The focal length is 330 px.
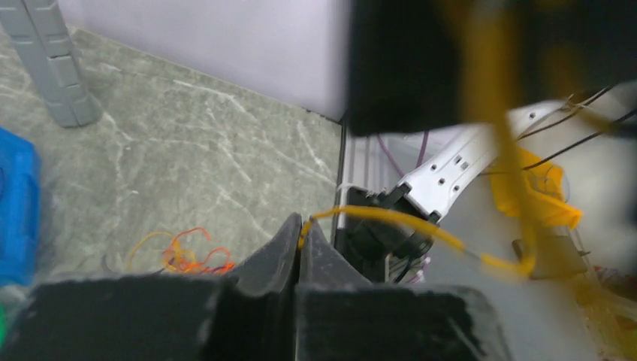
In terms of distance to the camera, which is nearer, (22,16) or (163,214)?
(22,16)

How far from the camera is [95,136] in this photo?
44.6 centimetres

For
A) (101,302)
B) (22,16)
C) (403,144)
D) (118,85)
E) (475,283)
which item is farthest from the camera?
(403,144)

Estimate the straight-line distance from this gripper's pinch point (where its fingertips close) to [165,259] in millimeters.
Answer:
314

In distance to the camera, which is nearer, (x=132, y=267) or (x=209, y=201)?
(x=132, y=267)

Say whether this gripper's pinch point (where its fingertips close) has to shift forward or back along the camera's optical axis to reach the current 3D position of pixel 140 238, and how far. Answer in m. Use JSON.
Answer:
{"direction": "forward", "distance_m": 0.247}

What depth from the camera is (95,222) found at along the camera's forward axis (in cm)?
38.8

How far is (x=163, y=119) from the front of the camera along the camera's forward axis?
50.0cm

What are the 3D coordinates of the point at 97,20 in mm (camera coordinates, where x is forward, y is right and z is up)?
(561, -386, 283)

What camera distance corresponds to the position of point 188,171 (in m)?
0.468

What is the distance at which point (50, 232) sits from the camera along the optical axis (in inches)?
14.40

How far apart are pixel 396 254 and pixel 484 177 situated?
42.3 cm

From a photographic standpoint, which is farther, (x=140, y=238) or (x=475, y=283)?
(x=475, y=283)

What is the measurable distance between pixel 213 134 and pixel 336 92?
25.0 centimetres

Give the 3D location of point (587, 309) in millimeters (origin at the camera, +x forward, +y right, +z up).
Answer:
(599, 505, -237)

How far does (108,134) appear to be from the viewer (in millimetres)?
454

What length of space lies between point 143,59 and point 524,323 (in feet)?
2.567

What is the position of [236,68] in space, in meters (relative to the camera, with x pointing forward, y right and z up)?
(0.611, -0.154, 0.215)

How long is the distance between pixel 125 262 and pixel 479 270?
1.778ft

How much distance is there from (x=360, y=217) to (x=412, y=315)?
45.7cm

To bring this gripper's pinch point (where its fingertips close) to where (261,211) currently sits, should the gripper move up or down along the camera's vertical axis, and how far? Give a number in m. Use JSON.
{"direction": "down", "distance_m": 0.025}

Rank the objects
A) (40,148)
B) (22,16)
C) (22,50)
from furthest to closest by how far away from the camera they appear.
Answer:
(40,148) → (22,50) → (22,16)

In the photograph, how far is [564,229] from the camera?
0.687 metres

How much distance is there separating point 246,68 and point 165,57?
0.149 m

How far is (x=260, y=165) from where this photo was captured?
518 millimetres

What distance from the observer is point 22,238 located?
0.308 m

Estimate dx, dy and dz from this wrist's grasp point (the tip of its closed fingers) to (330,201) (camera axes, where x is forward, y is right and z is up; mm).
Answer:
(380, 28, -14)
